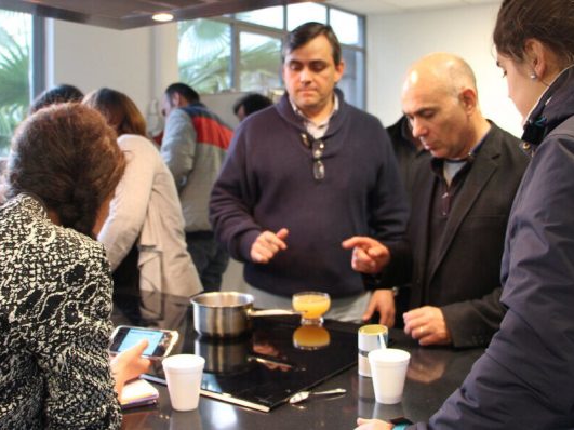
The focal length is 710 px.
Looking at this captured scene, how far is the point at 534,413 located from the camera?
0.94m

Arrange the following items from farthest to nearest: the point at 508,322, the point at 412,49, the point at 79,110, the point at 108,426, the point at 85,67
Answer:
the point at 412,49, the point at 85,67, the point at 79,110, the point at 108,426, the point at 508,322

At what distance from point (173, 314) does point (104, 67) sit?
275 cm

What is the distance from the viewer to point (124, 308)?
2067mm

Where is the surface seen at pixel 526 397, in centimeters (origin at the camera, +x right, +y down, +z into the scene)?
(31, 24, 93)

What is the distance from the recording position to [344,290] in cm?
238

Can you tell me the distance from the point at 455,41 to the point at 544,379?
8.65 metres

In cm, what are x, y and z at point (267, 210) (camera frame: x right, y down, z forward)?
(-7, -2, 240)

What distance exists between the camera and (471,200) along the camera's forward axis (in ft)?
5.85

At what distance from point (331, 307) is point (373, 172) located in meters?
0.48

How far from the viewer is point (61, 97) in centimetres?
252

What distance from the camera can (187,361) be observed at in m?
1.32

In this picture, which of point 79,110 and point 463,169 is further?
point 463,169

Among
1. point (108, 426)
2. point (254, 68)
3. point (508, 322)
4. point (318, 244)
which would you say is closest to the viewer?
point (508, 322)

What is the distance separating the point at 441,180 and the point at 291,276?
649 mm

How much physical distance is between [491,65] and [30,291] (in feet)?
27.7

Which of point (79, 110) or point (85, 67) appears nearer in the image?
point (79, 110)

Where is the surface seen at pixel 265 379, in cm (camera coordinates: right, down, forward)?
(-4, 33, 144)

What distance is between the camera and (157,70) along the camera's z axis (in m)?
4.69

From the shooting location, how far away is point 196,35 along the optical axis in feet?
20.8

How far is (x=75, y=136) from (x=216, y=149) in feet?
8.53

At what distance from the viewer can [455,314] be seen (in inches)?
64.0
